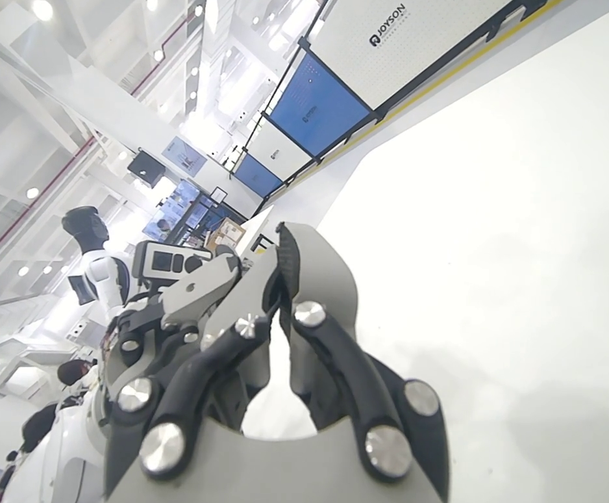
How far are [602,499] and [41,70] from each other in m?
6.30

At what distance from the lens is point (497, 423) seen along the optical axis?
17.9 cm

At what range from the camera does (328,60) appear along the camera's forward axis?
264.9 centimetres

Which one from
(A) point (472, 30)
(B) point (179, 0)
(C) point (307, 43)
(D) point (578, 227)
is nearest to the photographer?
(D) point (578, 227)

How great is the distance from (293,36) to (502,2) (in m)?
6.00

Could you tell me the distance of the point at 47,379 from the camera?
6.12 m

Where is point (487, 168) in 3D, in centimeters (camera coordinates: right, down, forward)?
(19.4, -8.8, 31.9)

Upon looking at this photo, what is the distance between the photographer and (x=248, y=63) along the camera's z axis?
6.74 m

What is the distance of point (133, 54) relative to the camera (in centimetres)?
595.5

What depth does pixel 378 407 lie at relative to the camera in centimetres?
7.0

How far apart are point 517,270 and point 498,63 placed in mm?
2100

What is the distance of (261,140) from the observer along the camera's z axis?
4.17 meters

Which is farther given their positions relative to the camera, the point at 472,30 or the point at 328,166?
the point at 328,166

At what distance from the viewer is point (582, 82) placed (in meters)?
0.28

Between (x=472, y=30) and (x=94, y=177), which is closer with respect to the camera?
(x=472, y=30)

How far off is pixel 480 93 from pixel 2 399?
9.27 meters

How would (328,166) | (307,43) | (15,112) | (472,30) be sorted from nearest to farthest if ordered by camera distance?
(472,30) < (307,43) < (328,166) < (15,112)

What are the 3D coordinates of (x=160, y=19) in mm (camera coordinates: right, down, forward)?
(-3077, -5003, 5978)

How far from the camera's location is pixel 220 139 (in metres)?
6.89

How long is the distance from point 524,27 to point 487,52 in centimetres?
20.6

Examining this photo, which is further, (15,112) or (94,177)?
(94,177)

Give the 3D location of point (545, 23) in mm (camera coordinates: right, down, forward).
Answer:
(1259, -1196, 1591)

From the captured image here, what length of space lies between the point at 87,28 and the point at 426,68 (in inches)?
240.81
